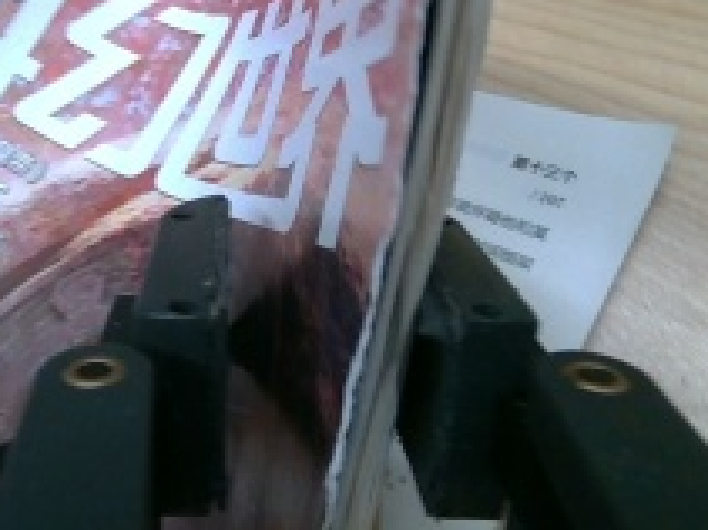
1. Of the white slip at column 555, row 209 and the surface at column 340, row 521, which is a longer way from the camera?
the white slip at column 555, row 209
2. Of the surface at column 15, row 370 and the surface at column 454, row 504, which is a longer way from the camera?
the surface at column 15, row 370
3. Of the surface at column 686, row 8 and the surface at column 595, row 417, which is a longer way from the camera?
the surface at column 686, row 8
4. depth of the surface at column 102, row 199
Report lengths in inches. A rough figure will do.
6 inches
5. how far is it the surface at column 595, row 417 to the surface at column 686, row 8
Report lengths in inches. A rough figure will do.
5 inches
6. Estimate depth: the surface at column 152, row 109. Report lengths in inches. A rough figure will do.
6 inches
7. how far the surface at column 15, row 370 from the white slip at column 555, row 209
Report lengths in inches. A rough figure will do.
4 inches
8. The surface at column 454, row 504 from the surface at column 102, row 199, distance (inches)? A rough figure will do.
4 inches
